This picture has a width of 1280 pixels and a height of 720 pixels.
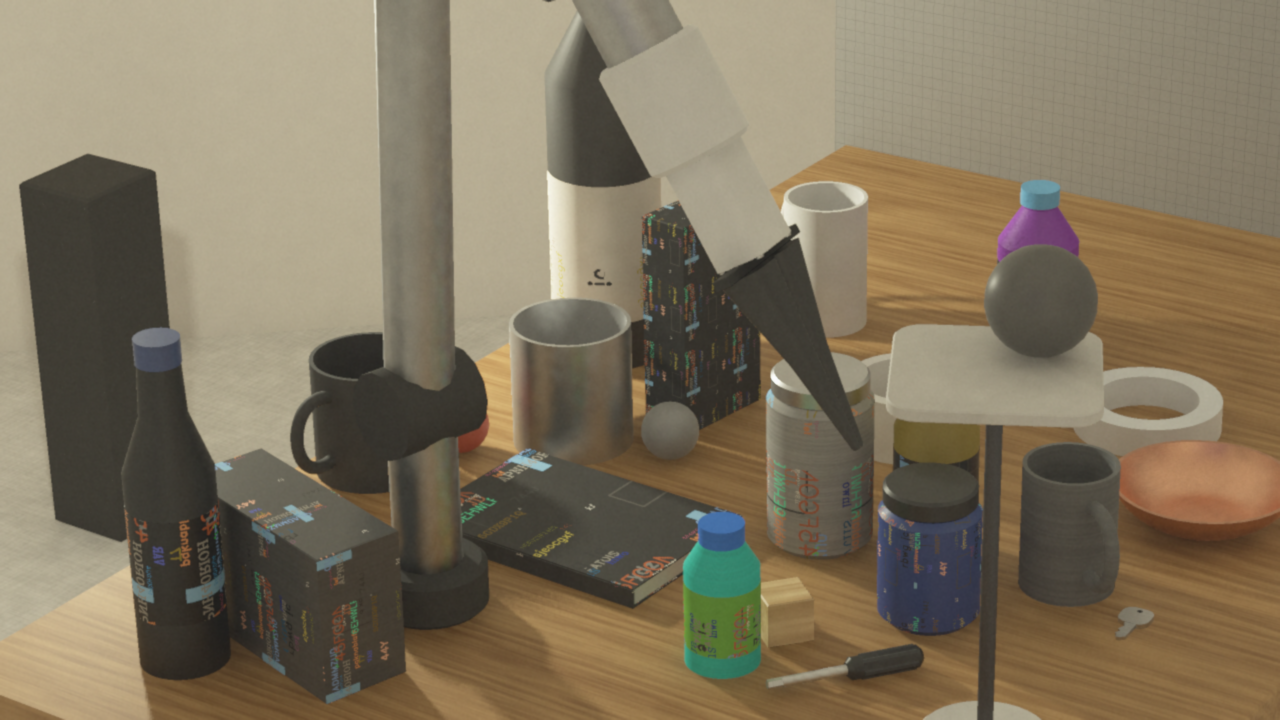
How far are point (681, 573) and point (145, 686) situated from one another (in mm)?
376

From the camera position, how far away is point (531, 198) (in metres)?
4.66

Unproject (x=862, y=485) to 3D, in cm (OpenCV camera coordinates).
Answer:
(15.3, 8.6, 215.2)

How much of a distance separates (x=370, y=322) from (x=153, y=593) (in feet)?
8.87

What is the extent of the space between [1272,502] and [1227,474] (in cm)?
5.0

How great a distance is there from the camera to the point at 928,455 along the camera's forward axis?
6.926 feet

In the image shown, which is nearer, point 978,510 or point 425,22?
point 425,22

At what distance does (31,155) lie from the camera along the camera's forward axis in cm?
452.5

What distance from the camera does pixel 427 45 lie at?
1.93m

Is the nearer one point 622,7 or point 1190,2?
point 622,7

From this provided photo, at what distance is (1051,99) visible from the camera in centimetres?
276.1

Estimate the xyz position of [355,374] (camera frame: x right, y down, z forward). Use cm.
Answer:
(-21.1, 1.1, 232.2)

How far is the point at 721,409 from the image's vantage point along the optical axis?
7.781 feet

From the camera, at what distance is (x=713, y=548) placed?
6.551 feet

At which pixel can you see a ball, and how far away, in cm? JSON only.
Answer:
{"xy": [1041, 300], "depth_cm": 180.8}

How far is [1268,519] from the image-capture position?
215.3 centimetres

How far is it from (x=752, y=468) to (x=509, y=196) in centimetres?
239.3

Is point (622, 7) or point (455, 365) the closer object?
point (622, 7)
